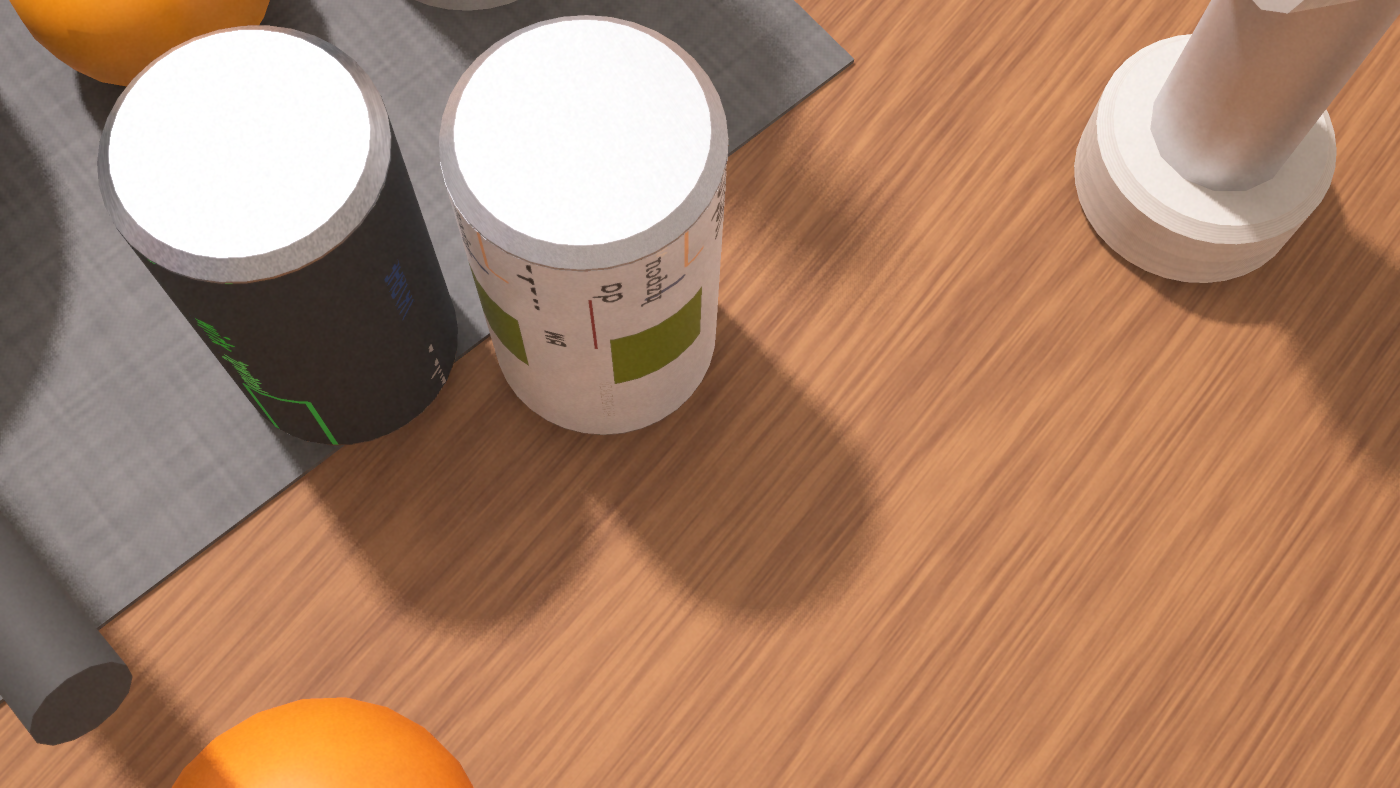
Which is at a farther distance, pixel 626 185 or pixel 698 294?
pixel 698 294

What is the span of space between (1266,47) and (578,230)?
0.595 ft

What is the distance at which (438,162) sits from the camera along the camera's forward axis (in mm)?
476

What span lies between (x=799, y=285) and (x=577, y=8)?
0.12 metres

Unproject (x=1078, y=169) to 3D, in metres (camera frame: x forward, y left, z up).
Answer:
(0.471, -0.118, 0.070)

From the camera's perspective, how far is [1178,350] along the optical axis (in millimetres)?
460

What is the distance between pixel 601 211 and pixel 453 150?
0.121 feet

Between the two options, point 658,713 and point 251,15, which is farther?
point 251,15

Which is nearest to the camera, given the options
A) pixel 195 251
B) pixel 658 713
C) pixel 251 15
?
pixel 195 251

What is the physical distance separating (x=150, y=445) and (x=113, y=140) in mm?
129

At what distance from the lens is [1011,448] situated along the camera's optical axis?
448 mm

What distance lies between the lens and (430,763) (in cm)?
35.9

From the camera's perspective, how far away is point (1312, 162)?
444 millimetres

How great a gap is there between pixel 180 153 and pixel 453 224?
0.447 feet

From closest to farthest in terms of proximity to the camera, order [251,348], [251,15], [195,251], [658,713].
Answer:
[195,251]
[251,348]
[658,713]
[251,15]

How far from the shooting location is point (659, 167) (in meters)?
0.34

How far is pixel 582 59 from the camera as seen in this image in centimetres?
34.8

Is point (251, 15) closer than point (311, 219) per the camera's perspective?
No

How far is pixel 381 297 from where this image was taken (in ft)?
1.22

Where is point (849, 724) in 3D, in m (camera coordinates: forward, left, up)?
(0.420, -0.041, -0.092)

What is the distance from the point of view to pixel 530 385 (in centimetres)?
42.0

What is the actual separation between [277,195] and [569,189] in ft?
0.21

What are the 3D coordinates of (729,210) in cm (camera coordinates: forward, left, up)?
(47.4, -0.9, 5.7)
